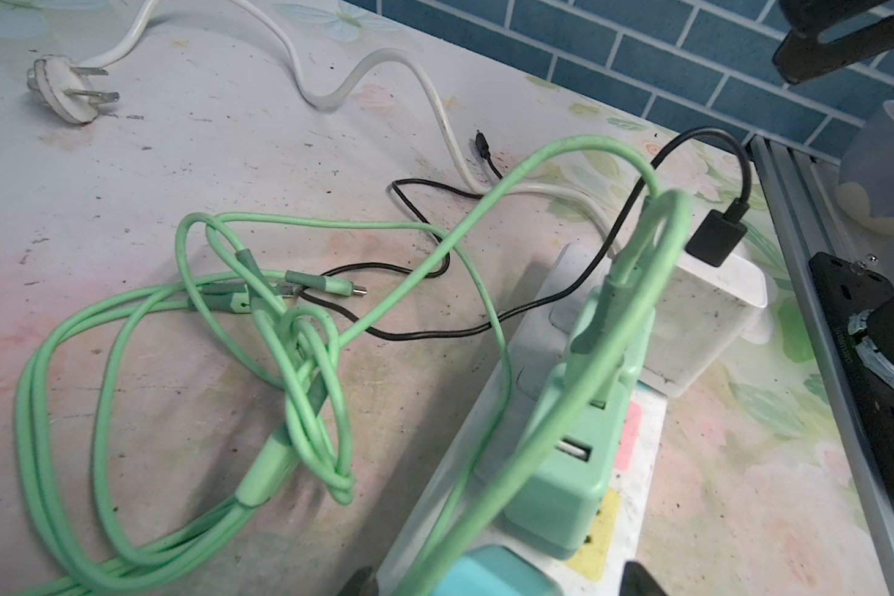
### To point the jaws dead-on at the plug at pixel (61,89), how much should they move horizontally and vertically in the gripper frame? Report lengths in cm. Return JSON. Use signs: + is right and up.
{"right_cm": -24.0, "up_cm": 10.5}

### Report the distance the plug at pixel (61,89) lies ahead of the fingertips along the gripper's heading. Report lengths in cm. Return JSON.
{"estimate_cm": 20.8}

